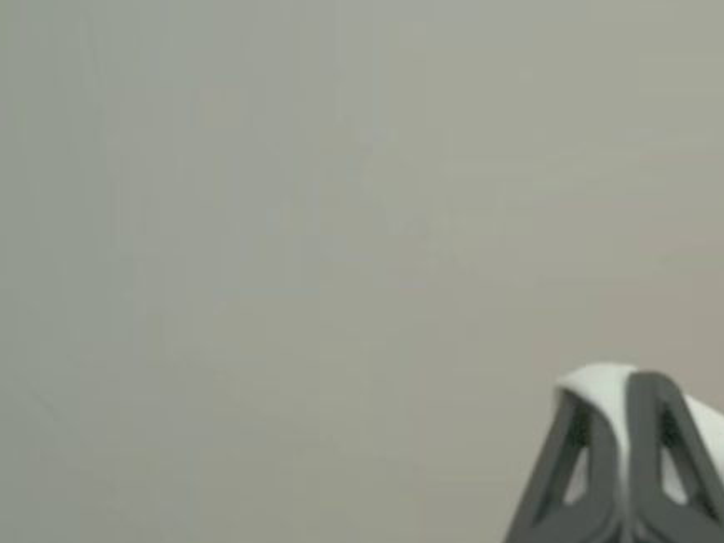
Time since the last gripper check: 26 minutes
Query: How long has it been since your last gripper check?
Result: It has been 26 minutes since my last gripper check.
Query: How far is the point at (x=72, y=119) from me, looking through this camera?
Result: 15.0 inches
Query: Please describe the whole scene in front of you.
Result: Most of the view is a plain, blurry surface that shifts from greenish grey on the left to a warmer beige on the right. At the lower right, my dark grey gripper fingers are close together, with something smooth and white between and around them.
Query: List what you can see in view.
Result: Grey gripper fingers, white material, plain greyish-beige surface
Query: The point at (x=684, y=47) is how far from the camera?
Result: 14.5 inches
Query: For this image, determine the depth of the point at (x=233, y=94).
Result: 14.8 inches
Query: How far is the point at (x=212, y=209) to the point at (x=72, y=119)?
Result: 2.4 inches
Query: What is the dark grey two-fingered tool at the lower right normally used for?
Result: It is a gripper, used for grasping and holding things.
